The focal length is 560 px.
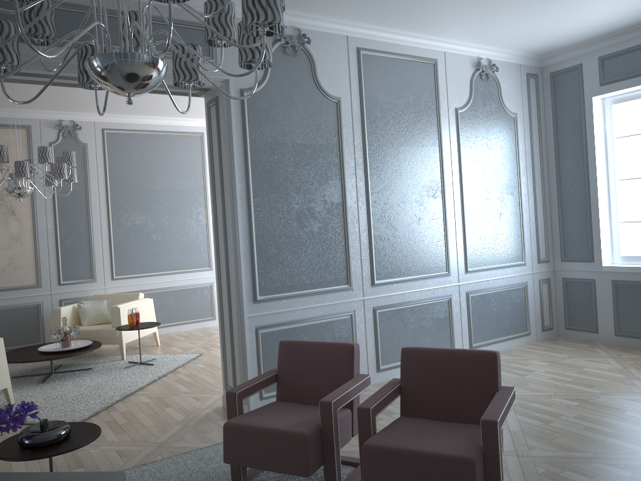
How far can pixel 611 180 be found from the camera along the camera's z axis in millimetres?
5127

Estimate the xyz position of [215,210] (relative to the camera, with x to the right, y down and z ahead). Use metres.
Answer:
(-0.73, -0.14, 3.85)

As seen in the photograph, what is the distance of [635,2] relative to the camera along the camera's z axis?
13.6ft

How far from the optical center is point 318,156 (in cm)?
404

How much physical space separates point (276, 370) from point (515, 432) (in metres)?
1.39

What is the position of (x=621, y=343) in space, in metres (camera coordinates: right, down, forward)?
(2.70, 1.01, 4.96)

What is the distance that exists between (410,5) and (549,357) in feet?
10.0

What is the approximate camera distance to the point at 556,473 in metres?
2.60

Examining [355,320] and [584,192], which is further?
[584,192]

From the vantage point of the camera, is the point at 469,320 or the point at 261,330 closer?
the point at 261,330

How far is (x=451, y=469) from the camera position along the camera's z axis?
79.3 inches

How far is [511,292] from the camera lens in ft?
16.9

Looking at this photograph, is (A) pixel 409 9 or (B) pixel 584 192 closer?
(A) pixel 409 9

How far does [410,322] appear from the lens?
447cm

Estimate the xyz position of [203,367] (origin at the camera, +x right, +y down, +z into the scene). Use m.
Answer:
(-1.07, 1.26, 5.11)

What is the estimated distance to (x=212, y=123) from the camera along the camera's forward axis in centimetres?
382

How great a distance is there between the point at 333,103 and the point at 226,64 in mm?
863

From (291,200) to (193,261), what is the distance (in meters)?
3.72

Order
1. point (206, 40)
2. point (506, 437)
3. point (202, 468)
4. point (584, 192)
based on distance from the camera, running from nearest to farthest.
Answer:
point (206, 40)
point (202, 468)
point (506, 437)
point (584, 192)

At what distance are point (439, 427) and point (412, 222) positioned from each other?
2340 mm

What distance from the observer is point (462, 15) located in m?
4.17

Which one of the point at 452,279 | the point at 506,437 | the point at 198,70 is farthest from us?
the point at 452,279

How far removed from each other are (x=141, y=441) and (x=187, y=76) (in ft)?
7.67
